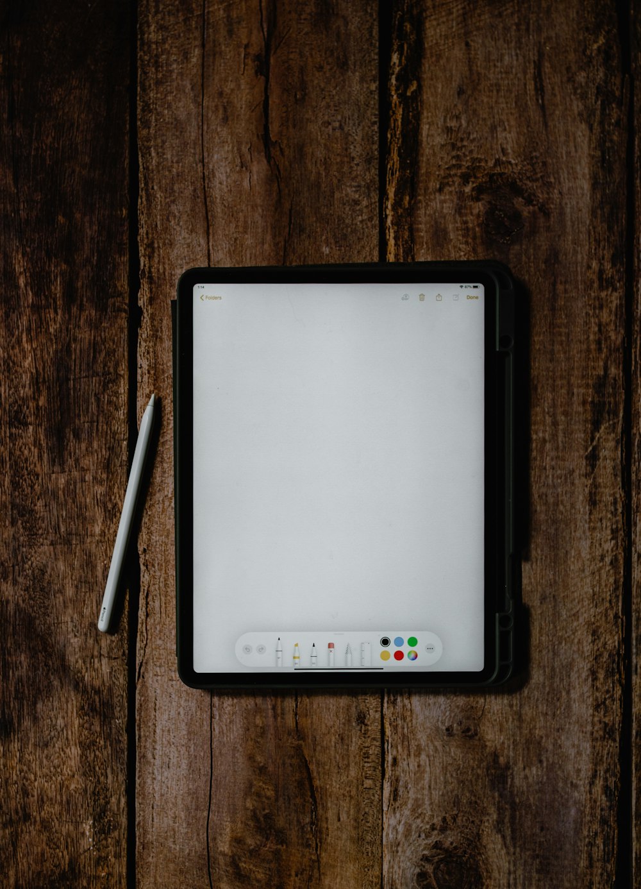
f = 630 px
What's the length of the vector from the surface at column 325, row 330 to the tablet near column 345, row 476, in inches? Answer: 3.9in
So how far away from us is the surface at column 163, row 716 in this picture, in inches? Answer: 17.0in
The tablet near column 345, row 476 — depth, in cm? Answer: 42.0cm
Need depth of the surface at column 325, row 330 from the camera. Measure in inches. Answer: 16.6in
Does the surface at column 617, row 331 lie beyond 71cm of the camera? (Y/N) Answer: N
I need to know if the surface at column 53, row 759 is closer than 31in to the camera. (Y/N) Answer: Y
